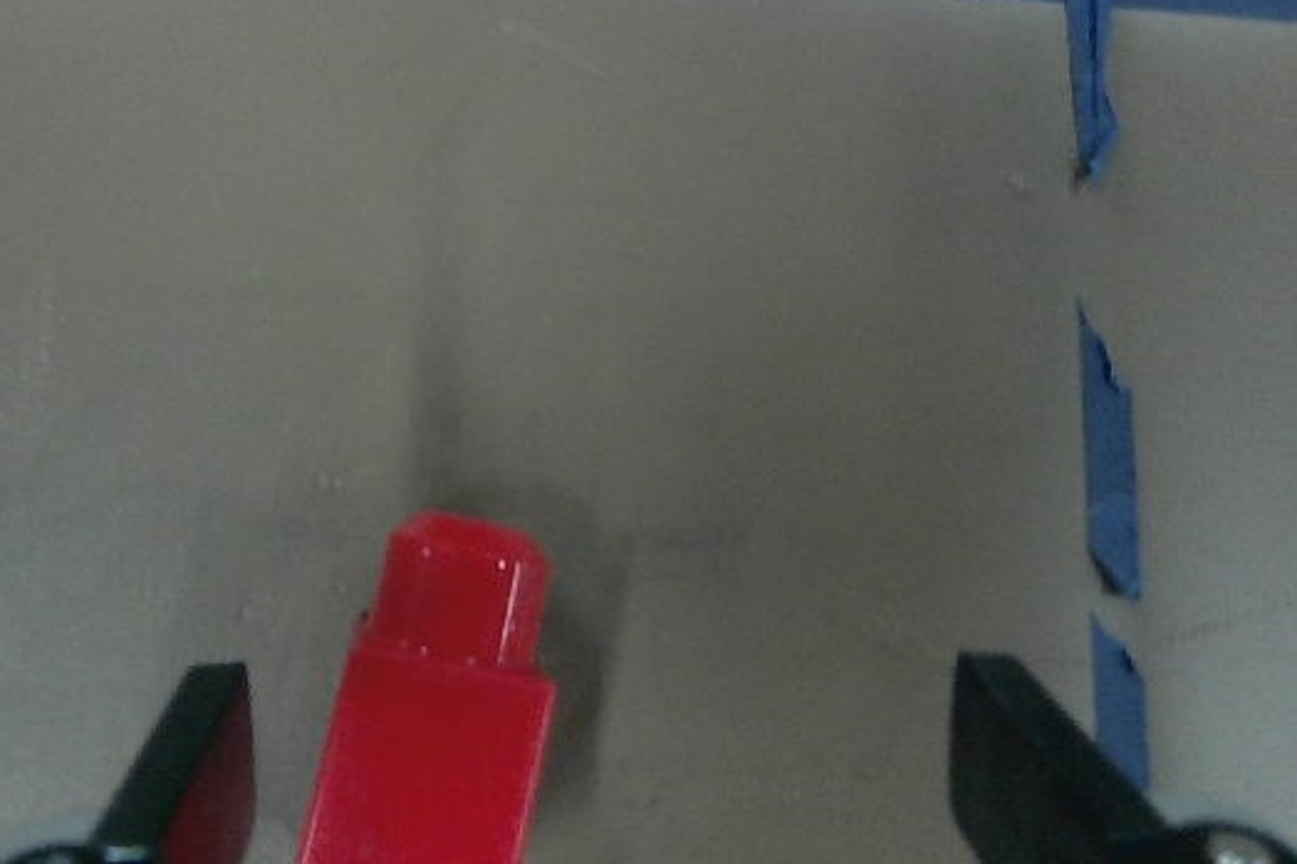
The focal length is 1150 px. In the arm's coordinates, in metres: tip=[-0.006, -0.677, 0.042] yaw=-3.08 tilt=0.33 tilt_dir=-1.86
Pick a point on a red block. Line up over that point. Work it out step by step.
Red block: at (431, 763)
Where the gripper would land: (552, 647)
Gap right in the picture ~ -0.022 m
Gap up in the picture ~ -0.012 m
Picture right, in the arm's axes = (cos(yaw), sin(yaw)) = (cos(-3.08), sin(-3.08)) = (-0.998, -0.062)
Picture up, in the arm's axes = (-sin(yaw), cos(yaw)) = (0.062, -0.998)
Move = gap right * picture right + gap up * picture up = -0.022 * (-0.998, -0.062) + (-0.012) * (0.062, -0.998) = (0.021, 0.013) m
Goal = tip + move = (-0.006, -0.677) + (0.021, 0.013) = (0.015, -0.664) m
Length of the move = sqrt(0.021**2 + 0.013**2) = 0.025 m
Lined up to begin with (within 0.02 m)? 0.025 >= 0.02, so no
